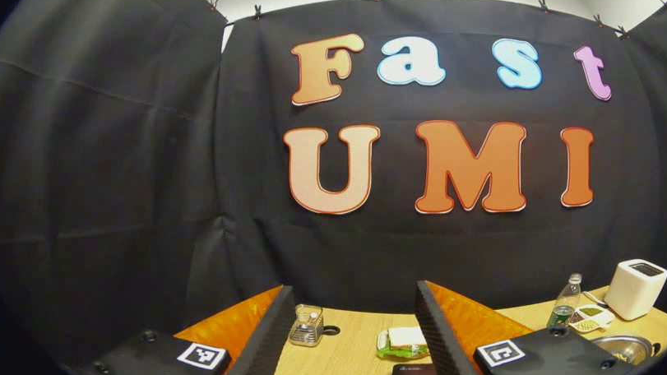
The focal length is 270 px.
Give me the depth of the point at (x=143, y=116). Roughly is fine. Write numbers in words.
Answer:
Fifty-seven centimetres.
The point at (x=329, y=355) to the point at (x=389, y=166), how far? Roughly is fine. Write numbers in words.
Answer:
Sixty-three centimetres.
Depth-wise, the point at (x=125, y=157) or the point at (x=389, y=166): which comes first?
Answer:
The point at (x=125, y=157).
